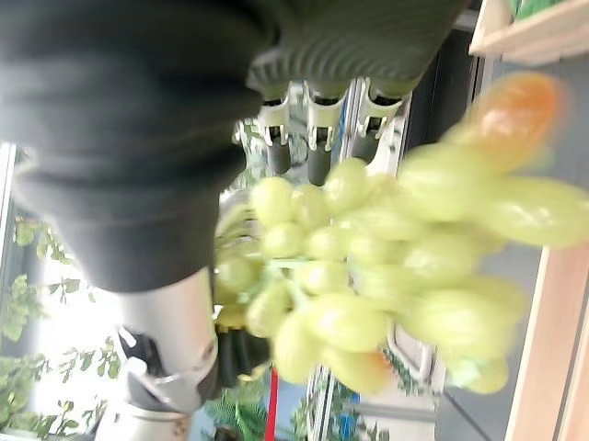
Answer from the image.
Q1. Camera-to-spot at column 336, row 117 range (centimeters)?
A1. 14.9

Q2. When you look at this picture and think about how far things are from the camera, which would you say is nearer, the spot at column 174, row 278 or the spot at column 233, row 42?
A2. spot at column 233, row 42

Q3. Please identify which of the spot at column 537, row 209 and the spot at column 153, row 220 is nearest the camera.
A3. spot at column 153, row 220

